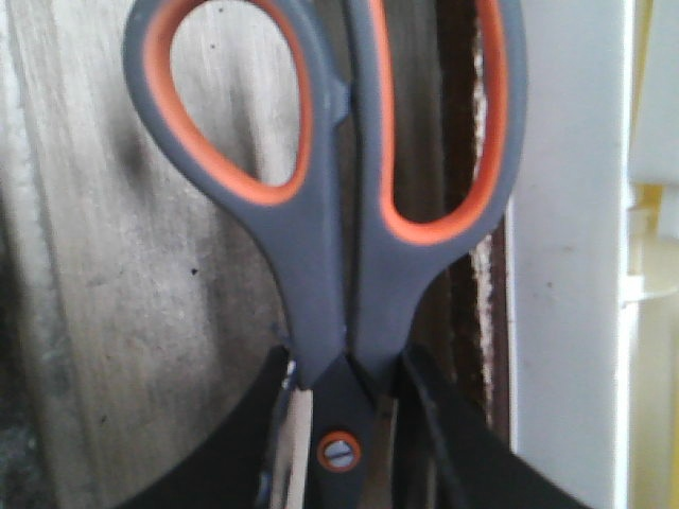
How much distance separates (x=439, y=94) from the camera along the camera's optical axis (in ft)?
0.428

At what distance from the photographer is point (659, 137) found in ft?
0.328

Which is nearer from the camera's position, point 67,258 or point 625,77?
point 625,77

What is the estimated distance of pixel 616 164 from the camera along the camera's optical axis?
103 millimetres

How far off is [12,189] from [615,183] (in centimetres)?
15.2

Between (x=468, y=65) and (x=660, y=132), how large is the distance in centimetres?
4.2

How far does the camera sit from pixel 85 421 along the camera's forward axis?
15.8 cm

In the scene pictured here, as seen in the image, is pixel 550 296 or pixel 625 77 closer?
pixel 625 77

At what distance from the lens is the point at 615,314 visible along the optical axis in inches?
4.39

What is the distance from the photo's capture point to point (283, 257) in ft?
0.324

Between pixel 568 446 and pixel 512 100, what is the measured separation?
3.46 inches

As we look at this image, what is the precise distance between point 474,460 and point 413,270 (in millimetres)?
37

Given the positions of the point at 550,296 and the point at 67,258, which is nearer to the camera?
the point at 550,296

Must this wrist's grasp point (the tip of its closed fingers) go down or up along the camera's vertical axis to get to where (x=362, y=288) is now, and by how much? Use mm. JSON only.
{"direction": "up", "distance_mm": 23}

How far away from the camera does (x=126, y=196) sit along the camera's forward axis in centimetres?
15.8

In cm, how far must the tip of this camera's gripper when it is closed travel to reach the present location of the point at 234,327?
7.2

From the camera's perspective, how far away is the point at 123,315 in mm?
161

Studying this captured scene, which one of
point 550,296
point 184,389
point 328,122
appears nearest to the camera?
point 328,122

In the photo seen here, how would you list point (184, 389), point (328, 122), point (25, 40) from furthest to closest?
1. point (184, 389)
2. point (25, 40)
3. point (328, 122)

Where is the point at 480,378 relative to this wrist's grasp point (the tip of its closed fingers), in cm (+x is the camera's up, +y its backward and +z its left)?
(-0.3, -1.7, -3.5)

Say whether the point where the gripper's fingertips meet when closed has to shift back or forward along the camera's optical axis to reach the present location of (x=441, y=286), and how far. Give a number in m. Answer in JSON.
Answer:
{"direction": "forward", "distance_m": 0.020}

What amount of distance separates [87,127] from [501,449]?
13.9 cm

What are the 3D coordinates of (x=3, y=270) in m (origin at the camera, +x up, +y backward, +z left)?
(-0.008, -0.146, 0.095)

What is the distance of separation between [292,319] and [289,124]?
90 millimetres

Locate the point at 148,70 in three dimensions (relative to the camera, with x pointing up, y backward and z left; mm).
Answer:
(29, -88, 33)

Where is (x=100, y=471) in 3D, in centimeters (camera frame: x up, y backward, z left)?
(-7.0, -16.1, 7.5)

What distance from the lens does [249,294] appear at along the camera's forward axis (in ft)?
0.588
